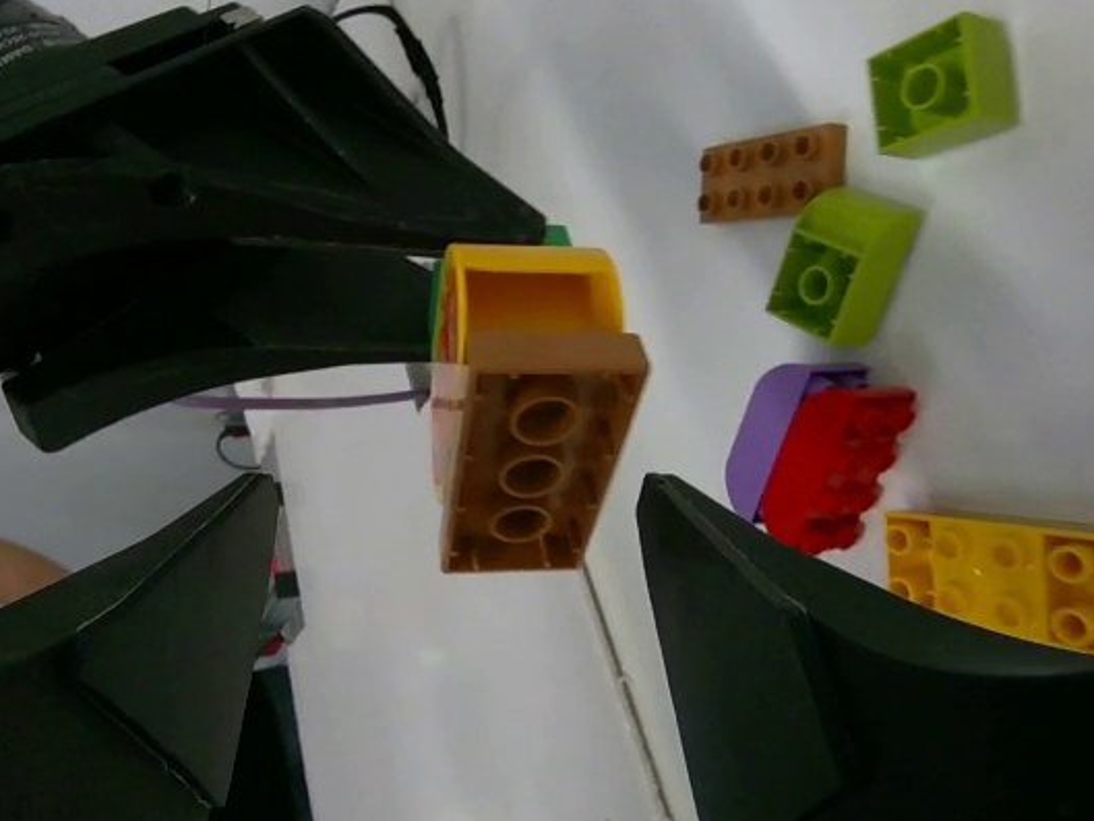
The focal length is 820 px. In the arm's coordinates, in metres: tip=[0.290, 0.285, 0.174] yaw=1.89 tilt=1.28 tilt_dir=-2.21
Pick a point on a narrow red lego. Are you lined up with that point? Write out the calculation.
Narrow red lego: at (840, 443)
Going straight down, the gripper lands at: (512, 486)
Gap right in the picture ≈ -0.041 m, after correcting for the viewing angle (in raw pixels, the point is right of the landing spot)
Gap up in the picture ≈ 0.004 m
Picture right, in the arm's axes = (cos(yaw), sin(yaw)) = (cos(1.89), sin(1.89)) = (-0.314, 0.949)
Picture up, in the arm's axes = (-sin(yaw), cos(yaw)) = (-0.949, -0.314)
Move = gap right × picture right + gap up × picture up = -0.041 × (-0.314, 0.949) + 0.004 × (-0.949, -0.314) = (0.009, -0.040) m
Target = tip + move = (0.290, 0.285) + (0.009, -0.040) = (0.299, 0.245) m
Distance to move = √(0.009² + (-0.040)²) = 0.041 m
Lined up (within 0.02 m)? 0.041 ≥ 0.02, so no
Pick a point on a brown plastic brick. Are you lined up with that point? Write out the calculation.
Brown plastic brick: at (757, 176)
Going straight down, the gripper lands at: (512, 486)
Gap right in the picture ≈ -0.087 m, after correcting for the viewing angle (in raw pixels, the point is right of the landing spot)
Gap up in the picture ≈ 0.104 m
Picture right, in the arm's axes = (cos(yaw), sin(yaw)) = (cos(1.89), sin(1.89)) = (-0.314, 0.949)
Picture up, in the arm's axes = (-sin(yaw), cos(yaw)) = (-0.949, -0.314)
Move = gap right × picture right + gap up × picture up = -0.087 × (-0.314, 0.949) + 0.104 × (-0.949, -0.314) = (-0.071, -0.115) m
Target = tip + move = (0.290, 0.285) + (-0.071, -0.115) = (0.219, 0.170) m
Distance to move = √((-0.071)² + (-0.115)²) = 0.135 m
Lined up (within 0.02 m)? 0.135 ≥ 0.02, so no
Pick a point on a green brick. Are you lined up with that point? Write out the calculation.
Green brick: at (941, 87)
Going straight down, the gripper lands at: (512, 486)
Gap right in the picture ≈ -0.005 m, after correcting for the viewing angle (in raw pixels, the point is right of the landing spot)
Gap up in the picture ≈ 0.108 m
Picture right, in the arm's axes = (cos(yaw), sin(yaw)) = (cos(1.89), sin(1.89)) = (-0.314, 0.949)
Picture up, in the arm's axes = (-sin(yaw), cos(yaw)) = (-0.949, -0.314)
Move = gap right × picture right + gap up × picture up = -0.005 × (-0.314, 0.949) + 0.108 × (-0.949, -0.314) = (-0.101, -0.039) m
Target = tip + move = (0.290, 0.285) + (-0.101, -0.039) = (0.189, 0.246) m
Distance to move = √((-0.101)² + (-0.039)²) = 0.108 m
Lined up (within 0.02 m)? 0.108 ≥ 0.02, so no
